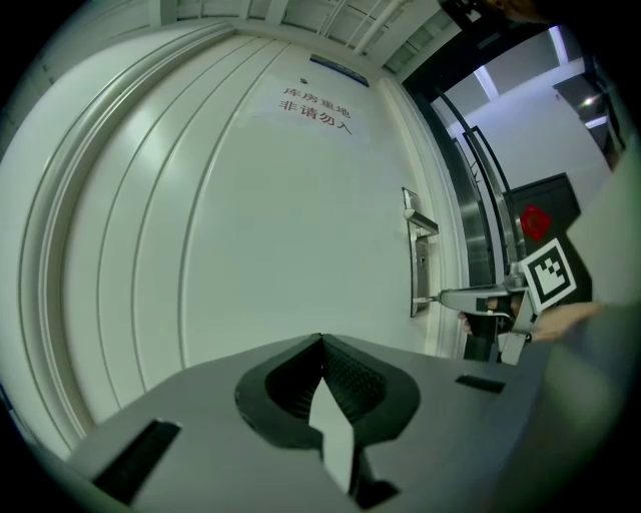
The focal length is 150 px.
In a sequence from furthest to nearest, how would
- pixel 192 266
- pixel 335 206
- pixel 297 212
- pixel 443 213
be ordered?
pixel 443 213
pixel 335 206
pixel 297 212
pixel 192 266

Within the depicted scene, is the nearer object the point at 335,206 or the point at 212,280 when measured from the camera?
the point at 212,280

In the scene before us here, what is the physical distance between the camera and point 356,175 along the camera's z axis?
0.985ft

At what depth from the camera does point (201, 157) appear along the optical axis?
0.181 m

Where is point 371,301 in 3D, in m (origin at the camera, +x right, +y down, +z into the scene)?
(0.092, 0.083, 0.271)

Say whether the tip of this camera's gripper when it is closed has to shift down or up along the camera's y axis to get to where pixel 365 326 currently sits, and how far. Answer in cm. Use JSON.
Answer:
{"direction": "down", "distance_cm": 7.4}

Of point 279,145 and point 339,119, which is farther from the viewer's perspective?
point 339,119

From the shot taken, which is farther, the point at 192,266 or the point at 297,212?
the point at 297,212

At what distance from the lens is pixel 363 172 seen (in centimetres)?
31.1

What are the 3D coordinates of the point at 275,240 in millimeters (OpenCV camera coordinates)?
(-68, -24, 216)

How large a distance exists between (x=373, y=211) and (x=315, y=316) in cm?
23.5

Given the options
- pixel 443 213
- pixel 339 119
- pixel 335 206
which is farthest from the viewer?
pixel 443 213

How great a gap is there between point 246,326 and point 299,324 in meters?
0.076

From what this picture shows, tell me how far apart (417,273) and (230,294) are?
382 millimetres

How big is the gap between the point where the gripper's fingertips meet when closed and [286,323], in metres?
0.120

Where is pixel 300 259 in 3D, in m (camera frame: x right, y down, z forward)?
(-0.032, 0.003, 0.227)

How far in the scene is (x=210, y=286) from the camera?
17.2 cm

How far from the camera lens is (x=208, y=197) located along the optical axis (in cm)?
18.3

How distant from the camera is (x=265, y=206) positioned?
8.52 inches

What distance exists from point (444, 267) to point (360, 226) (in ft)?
0.941

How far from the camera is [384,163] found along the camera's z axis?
352 millimetres

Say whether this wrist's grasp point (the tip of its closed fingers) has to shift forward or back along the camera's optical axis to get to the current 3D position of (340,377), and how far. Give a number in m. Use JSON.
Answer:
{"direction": "back", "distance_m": 0.031}

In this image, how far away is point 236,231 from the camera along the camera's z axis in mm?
195

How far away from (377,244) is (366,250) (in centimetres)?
3.3

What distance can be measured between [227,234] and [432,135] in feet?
3.307

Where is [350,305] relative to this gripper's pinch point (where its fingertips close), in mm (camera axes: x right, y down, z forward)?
(40, 30, 141)

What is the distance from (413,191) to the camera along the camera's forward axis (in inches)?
15.29
